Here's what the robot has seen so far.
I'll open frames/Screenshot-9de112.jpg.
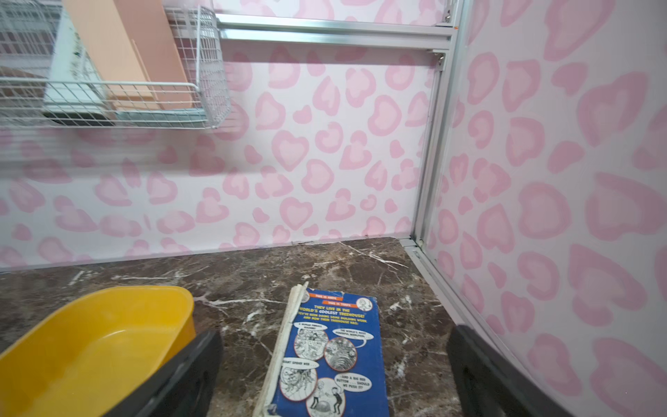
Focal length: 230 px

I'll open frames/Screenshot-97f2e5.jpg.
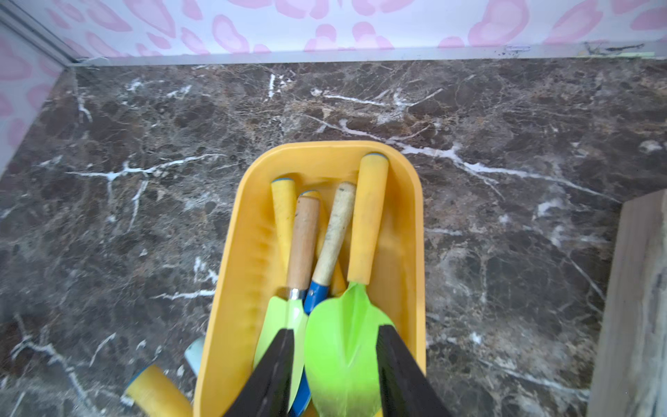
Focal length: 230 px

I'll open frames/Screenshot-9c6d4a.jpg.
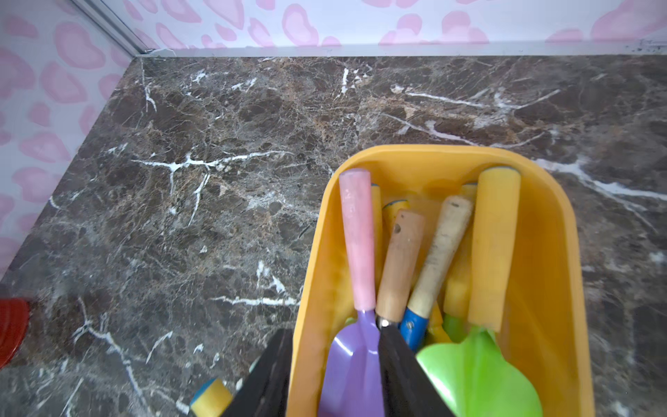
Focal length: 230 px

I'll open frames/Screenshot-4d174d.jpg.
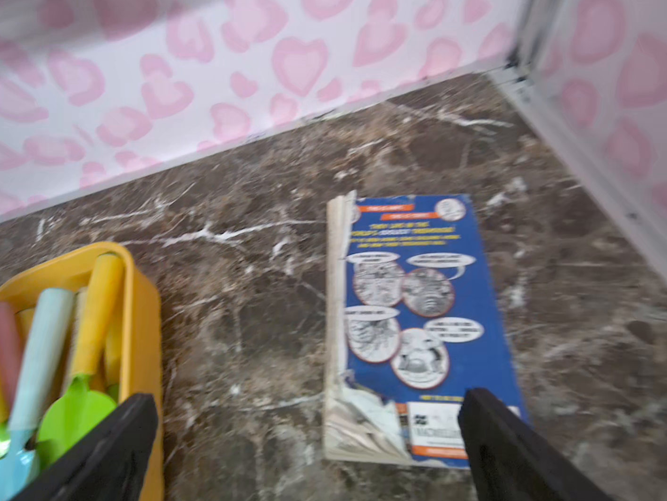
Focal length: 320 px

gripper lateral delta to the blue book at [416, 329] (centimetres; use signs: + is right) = +8.4
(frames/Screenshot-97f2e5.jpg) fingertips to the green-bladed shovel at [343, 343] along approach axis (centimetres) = 5.0
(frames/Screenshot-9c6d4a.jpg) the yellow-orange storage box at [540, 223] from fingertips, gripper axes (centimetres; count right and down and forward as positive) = (+14.4, -0.8, +7.9)
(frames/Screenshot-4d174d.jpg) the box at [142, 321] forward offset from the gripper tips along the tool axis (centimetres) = 14.8
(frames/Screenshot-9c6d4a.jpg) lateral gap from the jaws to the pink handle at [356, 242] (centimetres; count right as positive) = +1.9
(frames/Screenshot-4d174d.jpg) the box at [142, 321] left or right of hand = left
